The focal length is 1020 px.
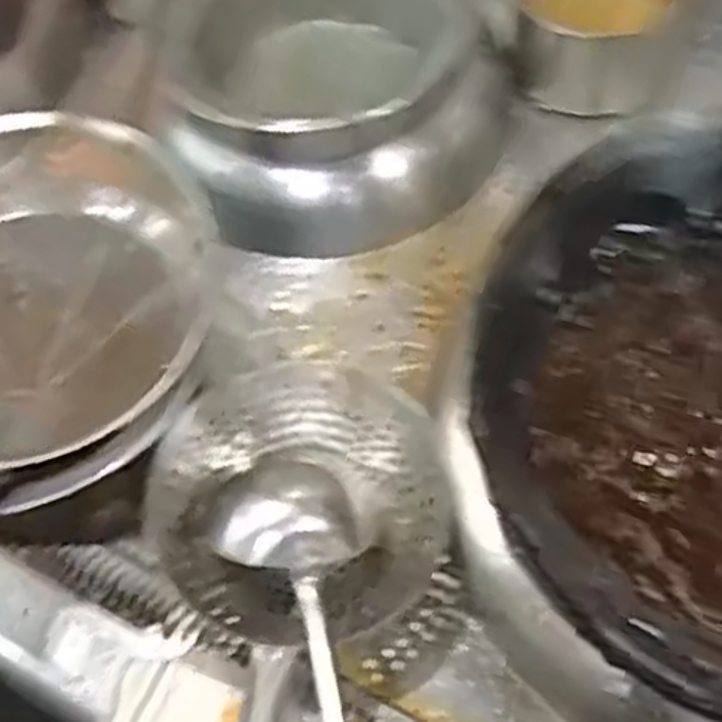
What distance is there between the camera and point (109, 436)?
739mm

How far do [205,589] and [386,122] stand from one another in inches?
18.76

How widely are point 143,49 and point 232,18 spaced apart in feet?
0.337

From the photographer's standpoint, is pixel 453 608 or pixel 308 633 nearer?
pixel 308 633

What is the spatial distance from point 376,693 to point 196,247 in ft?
1.223

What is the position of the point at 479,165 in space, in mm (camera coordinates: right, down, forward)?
(118, -195, 1017)

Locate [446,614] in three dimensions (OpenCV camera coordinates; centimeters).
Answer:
(6.8, 20.3, 82.8)

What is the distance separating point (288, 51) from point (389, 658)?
64.9 centimetres

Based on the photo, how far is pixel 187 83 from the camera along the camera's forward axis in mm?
1093

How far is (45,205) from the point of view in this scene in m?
0.850

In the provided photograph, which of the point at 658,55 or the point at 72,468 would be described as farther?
the point at 658,55

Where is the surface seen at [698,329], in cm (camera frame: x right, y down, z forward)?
(25.5, -2.4, 77.4)

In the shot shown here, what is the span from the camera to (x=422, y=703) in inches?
31.49

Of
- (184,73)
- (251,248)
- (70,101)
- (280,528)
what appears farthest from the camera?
(70,101)

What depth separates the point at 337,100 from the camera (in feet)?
3.721

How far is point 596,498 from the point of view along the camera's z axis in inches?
26.99

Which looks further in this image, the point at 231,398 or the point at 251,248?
the point at 251,248

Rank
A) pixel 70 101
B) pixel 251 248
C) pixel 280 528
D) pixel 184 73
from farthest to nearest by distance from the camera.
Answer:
pixel 70 101
pixel 184 73
pixel 251 248
pixel 280 528

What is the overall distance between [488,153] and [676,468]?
1.424ft

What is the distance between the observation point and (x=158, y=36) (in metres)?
1.049

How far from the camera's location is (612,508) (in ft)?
2.245

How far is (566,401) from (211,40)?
601mm

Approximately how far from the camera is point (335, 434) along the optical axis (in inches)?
34.31
